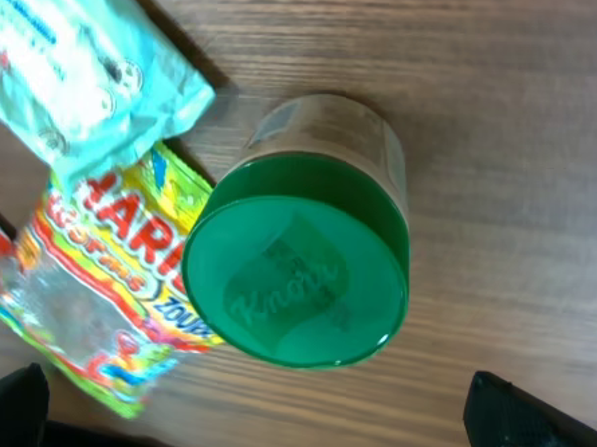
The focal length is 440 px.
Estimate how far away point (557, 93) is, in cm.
15.2
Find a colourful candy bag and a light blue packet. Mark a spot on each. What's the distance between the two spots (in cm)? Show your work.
Colourful candy bag: at (86, 293), depth: about 23.6 cm
Light blue packet: at (62, 57), depth: about 16.8 cm
Offset across the image: about 10.3 cm
Depth offset = 23.6 - 16.8 = 6.8 cm
Distance = sqrt(offset across the image^2 + depth offset^2) = sqrt(10.3^2 + 6.8^2) = 12.3 cm
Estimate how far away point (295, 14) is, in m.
0.160
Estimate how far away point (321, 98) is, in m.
0.166
